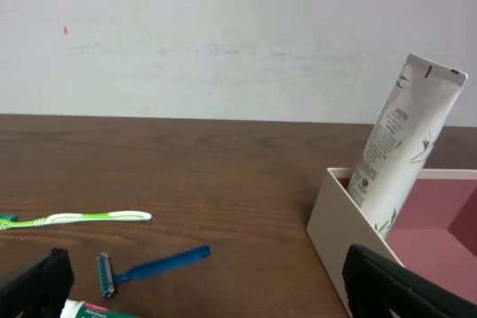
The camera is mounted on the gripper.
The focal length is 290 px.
If a wipe transition reveals the image starting from the right edge, is the gripper revealed after or before the toothbrush seen at (x=1, y=221)? Before
If the blue razor seen at (x=142, y=270) and the toothbrush seen at (x=1, y=221) swapped places, which one would move leftward in the picture, the toothbrush seen at (x=1, y=221) or the blue razor seen at (x=142, y=270)? The blue razor
With y measured downward from the top of the image, whose center has the lower y number, the blue razor seen at (x=142, y=270) or the toothbrush seen at (x=1, y=221)? The toothbrush
